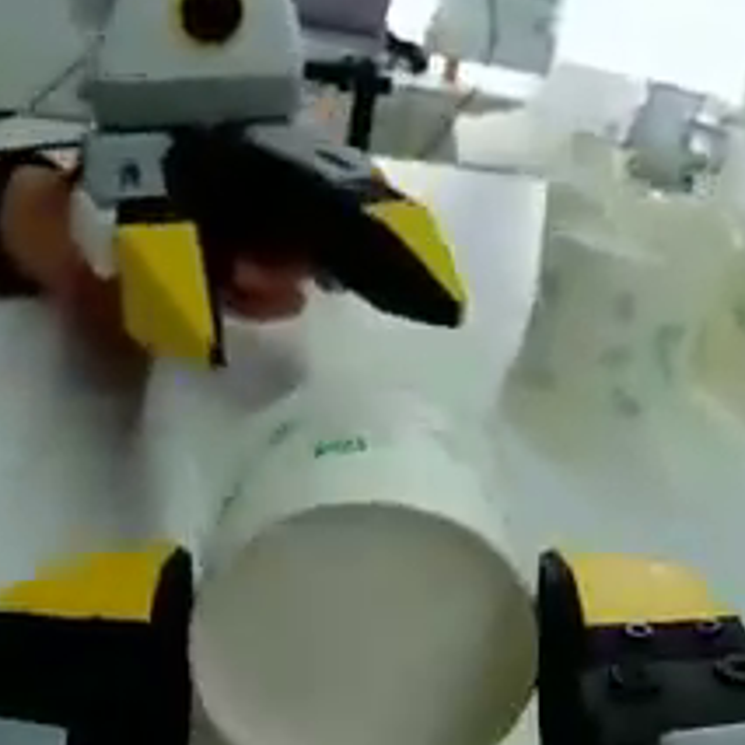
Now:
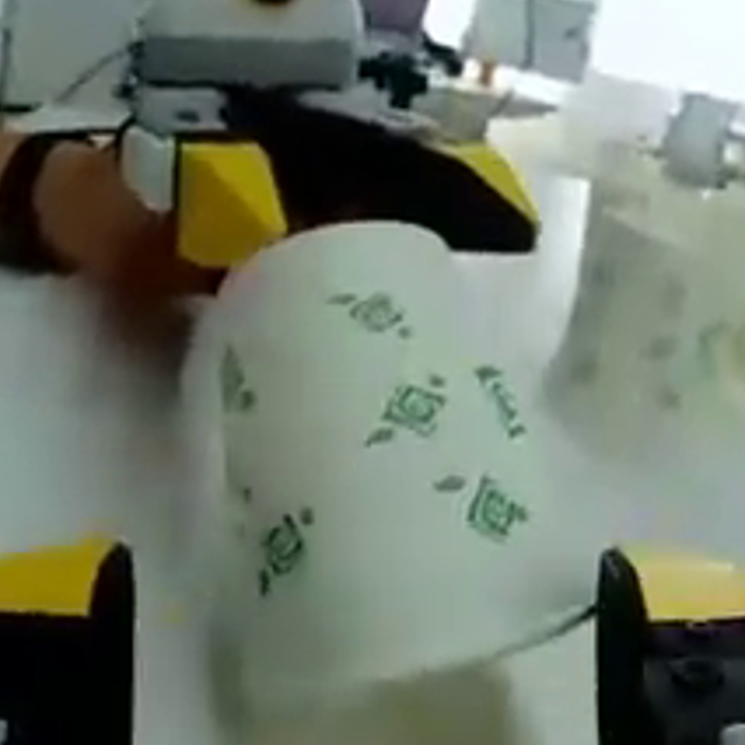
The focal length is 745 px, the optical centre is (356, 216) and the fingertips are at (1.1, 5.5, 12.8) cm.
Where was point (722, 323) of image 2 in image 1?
[678, 327]
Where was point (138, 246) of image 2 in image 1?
[91, 290]
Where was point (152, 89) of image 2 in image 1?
[98, 134]
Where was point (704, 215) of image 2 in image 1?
[656, 222]
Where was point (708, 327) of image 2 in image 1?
[663, 331]
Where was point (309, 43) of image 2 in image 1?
[252, 79]
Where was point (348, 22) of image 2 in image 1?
[290, 58]
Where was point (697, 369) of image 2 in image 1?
[653, 372]
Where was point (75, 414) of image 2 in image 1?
[51, 440]
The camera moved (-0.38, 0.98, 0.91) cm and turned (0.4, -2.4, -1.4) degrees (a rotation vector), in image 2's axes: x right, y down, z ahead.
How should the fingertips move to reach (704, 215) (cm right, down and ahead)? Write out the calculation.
In image 1: (656, 222)
Lens distortion: too large to triangulate
Depth by eye ≈ 32.7 cm
Right of the camera ≈ 16.6 cm
Down from the camera ≈ -0.1 cm
From the fingertips = (right, down, depth) − fingertips = (16.6, -0.1, 32.7) − (1.1, 5.5, 12.8) = (15.5, -5.6, 19.9) cm
Would the fingertips close on that exact spot? no
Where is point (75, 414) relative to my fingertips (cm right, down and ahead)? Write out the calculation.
In image 1: (51, 440)
Lens distortion: too large to triangulate
Depth by eye ≈ 22.9 cm
Right of the camera ≈ -9.4 cm
Down from the camera ≈ 6.6 cm
From the fingertips = (right, down, depth) − fingertips = (-9.4, 6.6, 22.9) − (1.1, 5.5, 12.8) = (-10.5, 1.1, 10.1) cm
Would the fingertips close on that exact spot? no
